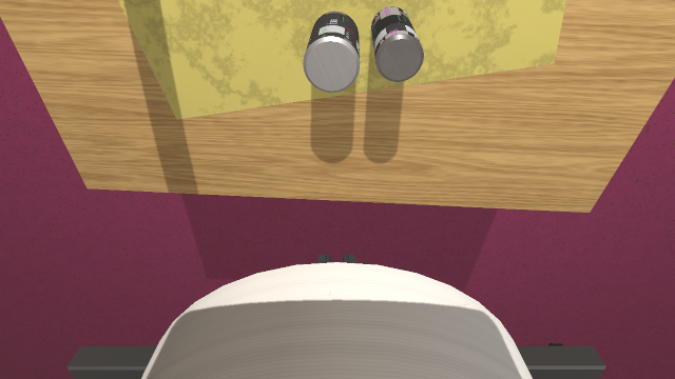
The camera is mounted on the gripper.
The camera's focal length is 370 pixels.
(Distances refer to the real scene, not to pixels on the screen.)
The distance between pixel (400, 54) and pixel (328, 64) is 0.082 m.
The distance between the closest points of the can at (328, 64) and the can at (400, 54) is 0.018 m.
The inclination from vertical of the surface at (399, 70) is 90 degrees.
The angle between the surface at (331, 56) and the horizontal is 0 degrees.
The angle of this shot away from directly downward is 39 degrees.
